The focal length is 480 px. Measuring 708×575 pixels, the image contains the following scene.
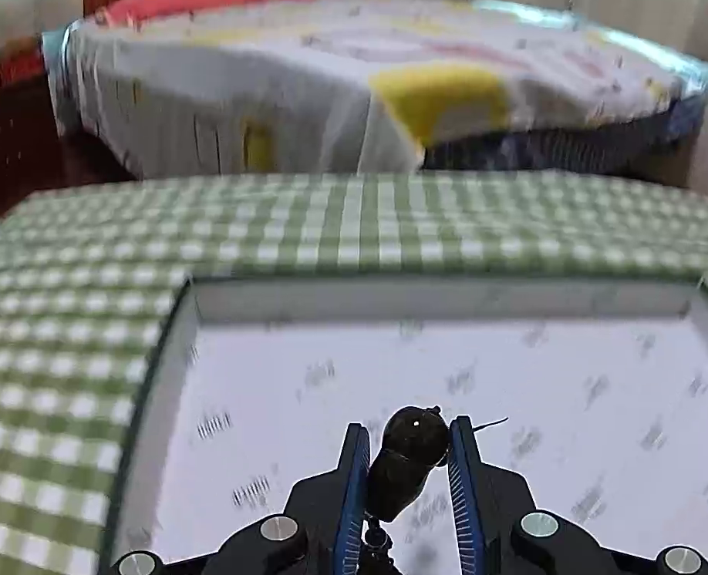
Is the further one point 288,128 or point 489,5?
point 489,5

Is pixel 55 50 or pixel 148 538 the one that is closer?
pixel 148 538

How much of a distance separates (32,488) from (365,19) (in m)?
1.109

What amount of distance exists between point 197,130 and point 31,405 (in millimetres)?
676

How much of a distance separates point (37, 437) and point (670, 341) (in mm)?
387

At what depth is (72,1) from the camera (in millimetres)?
1568

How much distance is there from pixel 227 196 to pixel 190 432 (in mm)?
251

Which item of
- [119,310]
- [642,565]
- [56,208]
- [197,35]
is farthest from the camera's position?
[197,35]

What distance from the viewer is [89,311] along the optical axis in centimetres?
28.5

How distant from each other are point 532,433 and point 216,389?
16.1cm

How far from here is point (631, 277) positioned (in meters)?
0.263

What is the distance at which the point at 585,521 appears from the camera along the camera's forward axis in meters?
0.170

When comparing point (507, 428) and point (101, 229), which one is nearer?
point (507, 428)

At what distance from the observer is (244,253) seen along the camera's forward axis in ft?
1.097

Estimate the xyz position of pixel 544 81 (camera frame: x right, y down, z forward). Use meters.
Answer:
(0.295, -0.337, 0.663)

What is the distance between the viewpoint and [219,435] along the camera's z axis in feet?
0.695

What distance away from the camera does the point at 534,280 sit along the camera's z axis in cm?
26.1

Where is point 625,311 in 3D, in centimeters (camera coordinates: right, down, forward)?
(17.6, 1.4, 27.2)

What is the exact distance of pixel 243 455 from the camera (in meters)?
0.203

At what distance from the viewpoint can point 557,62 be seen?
0.853 m

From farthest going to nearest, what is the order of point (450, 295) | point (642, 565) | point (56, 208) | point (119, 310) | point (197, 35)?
point (197, 35) > point (56, 208) > point (119, 310) > point (450, 295) > point (642, 565)

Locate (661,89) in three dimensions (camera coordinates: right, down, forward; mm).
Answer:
(838, -579, 1038)

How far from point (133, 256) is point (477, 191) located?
31.5cm
